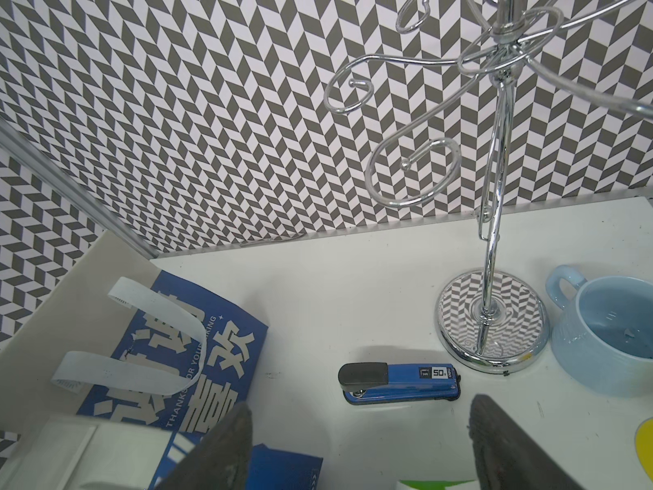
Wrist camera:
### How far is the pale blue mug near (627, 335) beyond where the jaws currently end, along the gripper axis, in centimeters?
19

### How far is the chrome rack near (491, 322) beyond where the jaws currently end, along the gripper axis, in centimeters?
23

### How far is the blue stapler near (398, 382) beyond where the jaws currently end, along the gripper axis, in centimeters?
18

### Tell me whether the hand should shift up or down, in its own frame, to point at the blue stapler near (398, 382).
down

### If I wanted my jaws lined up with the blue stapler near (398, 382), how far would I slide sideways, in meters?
right 0.07

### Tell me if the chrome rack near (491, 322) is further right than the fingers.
Yep.

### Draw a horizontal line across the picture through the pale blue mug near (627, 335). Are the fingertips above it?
Nope.

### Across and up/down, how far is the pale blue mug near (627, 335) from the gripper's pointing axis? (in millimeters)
right 331 and down 134

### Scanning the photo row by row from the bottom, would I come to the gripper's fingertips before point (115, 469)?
Nope.

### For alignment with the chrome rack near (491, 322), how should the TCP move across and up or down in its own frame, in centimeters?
right 20 and down 16

